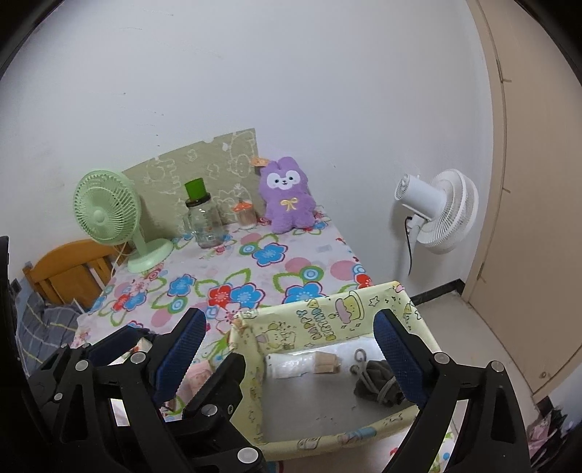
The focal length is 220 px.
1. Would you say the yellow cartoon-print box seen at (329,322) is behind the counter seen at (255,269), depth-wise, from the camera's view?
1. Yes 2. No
2. No
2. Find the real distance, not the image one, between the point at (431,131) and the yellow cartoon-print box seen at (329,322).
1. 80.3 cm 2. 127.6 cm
1. 80.3 cm
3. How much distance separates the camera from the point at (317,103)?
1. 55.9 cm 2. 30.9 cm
1. 55.9 cm
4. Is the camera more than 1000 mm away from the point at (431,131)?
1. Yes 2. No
2. No
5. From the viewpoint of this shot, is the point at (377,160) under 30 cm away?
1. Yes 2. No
2. No
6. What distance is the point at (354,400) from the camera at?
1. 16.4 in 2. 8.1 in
2. 8.1 in
